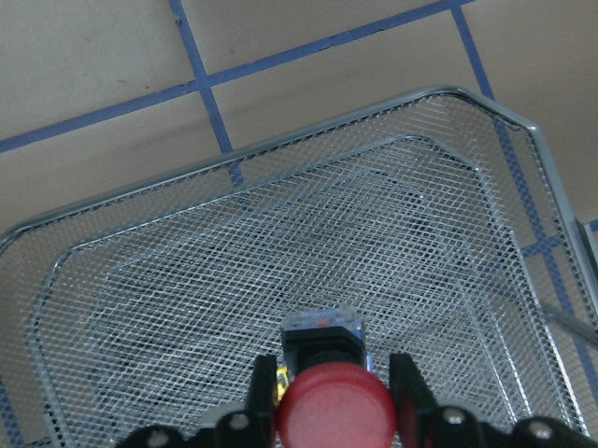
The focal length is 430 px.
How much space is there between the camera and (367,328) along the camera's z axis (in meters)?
0.35

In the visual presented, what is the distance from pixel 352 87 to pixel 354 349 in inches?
10.96

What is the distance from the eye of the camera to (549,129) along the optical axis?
0.39 meters

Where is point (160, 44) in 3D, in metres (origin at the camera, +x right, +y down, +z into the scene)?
(-0.121, -0.155, 0.374)

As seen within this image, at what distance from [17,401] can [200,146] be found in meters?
0.26

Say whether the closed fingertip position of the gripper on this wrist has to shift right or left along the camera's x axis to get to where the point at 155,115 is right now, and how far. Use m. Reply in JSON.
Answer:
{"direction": "left", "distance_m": 0.136}

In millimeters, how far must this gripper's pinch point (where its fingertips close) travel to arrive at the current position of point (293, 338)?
22

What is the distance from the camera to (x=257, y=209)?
36.5cm

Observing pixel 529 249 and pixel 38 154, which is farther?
pixel 529 249

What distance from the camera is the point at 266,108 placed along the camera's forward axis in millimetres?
377

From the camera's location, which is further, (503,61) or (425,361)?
(503,61)

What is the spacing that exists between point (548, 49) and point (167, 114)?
34.9 cm

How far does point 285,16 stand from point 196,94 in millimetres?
105

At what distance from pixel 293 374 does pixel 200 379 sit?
0.674ft

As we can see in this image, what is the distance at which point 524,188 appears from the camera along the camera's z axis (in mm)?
389

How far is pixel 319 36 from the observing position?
384 millimetres

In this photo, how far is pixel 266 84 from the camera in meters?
0.38

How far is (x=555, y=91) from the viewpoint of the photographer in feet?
1.30

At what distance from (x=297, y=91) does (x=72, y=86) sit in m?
0.19

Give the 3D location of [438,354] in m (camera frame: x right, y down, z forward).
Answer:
(0.114, 0.108, 0.360)

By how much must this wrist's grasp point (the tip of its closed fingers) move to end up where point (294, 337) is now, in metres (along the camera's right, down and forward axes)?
(-0.014, -0.013, 0.011)

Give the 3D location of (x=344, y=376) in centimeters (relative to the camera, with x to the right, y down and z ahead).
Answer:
(1.3, 4.8, 13.5)

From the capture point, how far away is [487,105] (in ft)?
0.67

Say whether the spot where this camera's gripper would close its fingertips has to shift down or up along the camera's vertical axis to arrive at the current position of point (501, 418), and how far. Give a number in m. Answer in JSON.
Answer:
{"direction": "down", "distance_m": 0.103}

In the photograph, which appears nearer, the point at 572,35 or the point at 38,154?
the point at 38,154
